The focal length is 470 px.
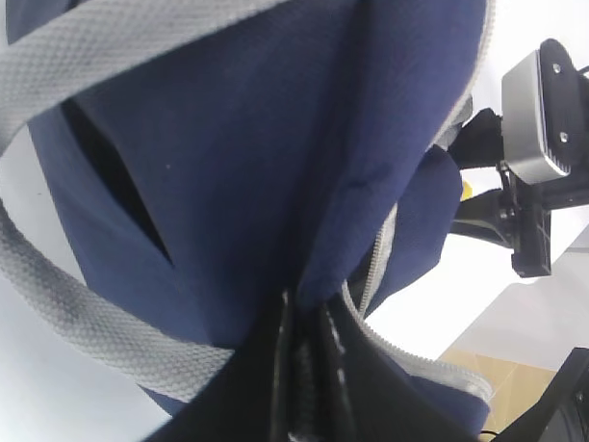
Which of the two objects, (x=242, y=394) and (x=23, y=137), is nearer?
(x=242, y=394)

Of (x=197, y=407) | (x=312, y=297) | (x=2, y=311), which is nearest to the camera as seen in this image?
(x=197, y=407)

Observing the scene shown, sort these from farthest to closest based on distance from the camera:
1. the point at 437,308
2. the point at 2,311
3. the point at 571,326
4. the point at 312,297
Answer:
1. the point at 571,326
2. the point at 437,308
3. the point at 2,311
4. the point at 312,297

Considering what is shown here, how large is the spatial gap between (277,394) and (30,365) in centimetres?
20.0

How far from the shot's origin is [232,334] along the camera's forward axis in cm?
12.2

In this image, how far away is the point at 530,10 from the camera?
545 mm

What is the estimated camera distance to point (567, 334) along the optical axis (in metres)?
1.021

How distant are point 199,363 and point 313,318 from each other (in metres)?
0.031

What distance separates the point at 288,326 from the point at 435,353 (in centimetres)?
36.7

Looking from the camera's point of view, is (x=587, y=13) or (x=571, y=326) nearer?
(x=587, y=13)

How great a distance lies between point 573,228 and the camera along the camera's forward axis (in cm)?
59.9

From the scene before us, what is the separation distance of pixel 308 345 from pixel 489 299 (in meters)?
0.432

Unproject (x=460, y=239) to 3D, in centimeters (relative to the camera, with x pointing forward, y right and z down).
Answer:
(45.3, 15.8, 1.7)

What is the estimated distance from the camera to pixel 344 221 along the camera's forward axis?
4.30 inches

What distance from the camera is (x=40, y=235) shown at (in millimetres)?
232

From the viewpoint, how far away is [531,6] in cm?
54.6

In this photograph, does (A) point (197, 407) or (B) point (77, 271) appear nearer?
(A) point (197, 407)

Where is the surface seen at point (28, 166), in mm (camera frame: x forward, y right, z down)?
(228, -127, -26)

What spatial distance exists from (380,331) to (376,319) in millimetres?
11

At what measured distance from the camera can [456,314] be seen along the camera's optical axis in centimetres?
44.8

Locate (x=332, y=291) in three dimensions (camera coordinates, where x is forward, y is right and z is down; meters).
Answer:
(0.107, 0.009, 0.016)

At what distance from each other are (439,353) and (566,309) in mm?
757

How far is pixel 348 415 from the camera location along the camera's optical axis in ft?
0.236
